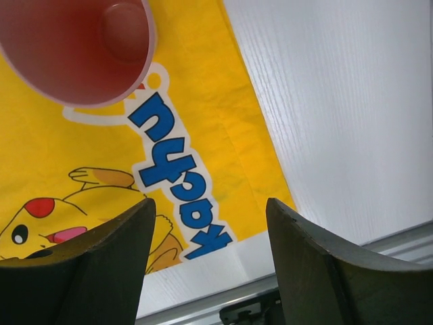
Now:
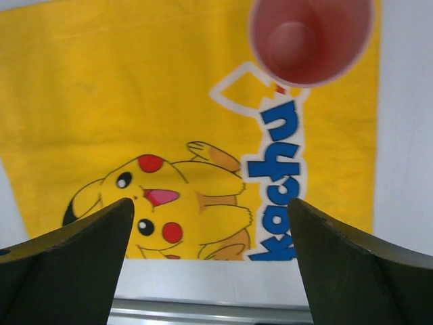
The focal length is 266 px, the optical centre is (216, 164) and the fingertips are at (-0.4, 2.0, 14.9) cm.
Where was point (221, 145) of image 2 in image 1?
[104, 164]
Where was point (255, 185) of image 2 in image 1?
[157, 191]
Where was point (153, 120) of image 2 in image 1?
[18, 163]
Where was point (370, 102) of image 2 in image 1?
[237, 68]
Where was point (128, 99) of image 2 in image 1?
out of view
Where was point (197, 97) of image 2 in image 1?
[53, 123]
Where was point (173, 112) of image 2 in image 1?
[35, 147]
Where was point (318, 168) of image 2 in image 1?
[212, 153]
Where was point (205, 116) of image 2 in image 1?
[72, 140]
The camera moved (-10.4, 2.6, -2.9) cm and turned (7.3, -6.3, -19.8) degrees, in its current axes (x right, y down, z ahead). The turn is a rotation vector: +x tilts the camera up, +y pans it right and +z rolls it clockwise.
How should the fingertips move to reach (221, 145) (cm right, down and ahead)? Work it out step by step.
Same point in image 1: (104, 164)
Lens distortion: small
Without the rotation = (104, 164) rotated by (-7.3, 6.3, 19.8) degrees = (137, 165)
Parallax in x = 137 - 221 = -84 px
Pixels from centre = 137 - 216 = -79 px
Depth = (focal length · move right - pixels from centre · move ahead) / parallax = (266 · (-10.4) - (-79) · (-2.9)) / (-84) = (-2766.4 - 229.1) / (-84) = -2995.5 / (-84) = 35.7 cm
Right of the camera = (x - centre x) · depth / focal length = (221 - 216) · 35.7 / 266 = 0.7 cm
Down from the camera = (y - centre y) · depth / focal length = (145 - 164) · 35.7 / 266 = -2.6 cm
Offset = (right, down, depth) - fingertips = (0.7, -2.6, 35.7) - (-0.4, 2.0, 14.9) = (1.1, -4.6, 20.8) cm
Would the fingertips close on that exact spot? no
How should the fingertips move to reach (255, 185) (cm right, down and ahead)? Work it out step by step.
Same point in image 1: (157, 191)
Lens distortion: small
Without the rotation = (157, 191) rotated by (-7.3, 6.3, 19.8) degrees = (174, 208)
Parallax in x = 174 - 255 = -81 px
Pixels from centre = 174 - 216 = -42 px
Depth = (focal length · move right - pixels from centre · move ahead) / parallax = (266 · (-10.4) - (-42) · (-2.9)) / (-81) = (-2766.4 - 121.8) / (-81) = -2888.2 / (-81) = 35.7 cm
Right of the camera = (x - centre x) · depth / focal length = (255 - 216) · 35.7 / 266 = 5.2 cm
Down from the camera = (y - centre y) · depth / focal length = (185 - 164) · 35.7 / 266 = 2.8 cm
Offset = (right, down, depth) - fingertips = (5.2, 2.8, 35.7) - (-0.4, 2.0, 14.9) = (5.6, 0.8, 20.8) cm
Would the fingertips close on that exact spot? no
